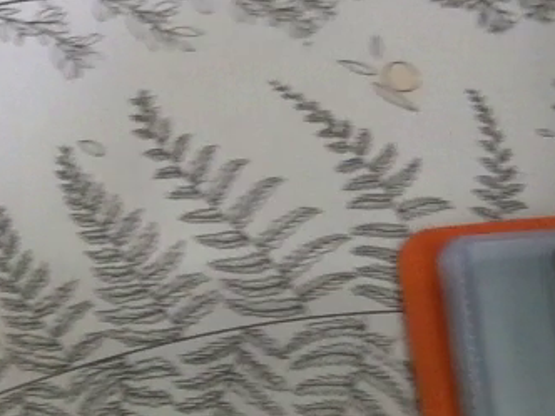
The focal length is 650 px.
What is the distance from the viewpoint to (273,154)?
137mm

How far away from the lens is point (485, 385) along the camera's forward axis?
126mm

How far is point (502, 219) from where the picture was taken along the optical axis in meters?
0.143

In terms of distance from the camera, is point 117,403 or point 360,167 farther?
point 360,167

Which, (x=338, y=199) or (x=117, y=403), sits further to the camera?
(x=338, y=199)

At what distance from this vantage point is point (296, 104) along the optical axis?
0.141 metres

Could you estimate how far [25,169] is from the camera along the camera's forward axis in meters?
0.125

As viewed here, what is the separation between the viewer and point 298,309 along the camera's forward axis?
5.06 inches

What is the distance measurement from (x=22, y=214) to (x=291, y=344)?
2.30 inches

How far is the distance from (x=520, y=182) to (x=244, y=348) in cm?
6.9

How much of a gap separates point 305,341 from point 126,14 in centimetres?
7.8

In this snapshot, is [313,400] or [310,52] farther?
[310,52]

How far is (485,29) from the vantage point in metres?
0.156

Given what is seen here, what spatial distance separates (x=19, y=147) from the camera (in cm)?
12.6

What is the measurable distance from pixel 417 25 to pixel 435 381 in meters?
0.078

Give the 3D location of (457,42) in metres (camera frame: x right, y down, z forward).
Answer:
(0.039, -0.036, 0.153)

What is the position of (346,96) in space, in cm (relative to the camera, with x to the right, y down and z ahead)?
(1.4, -2.4, 14.4)
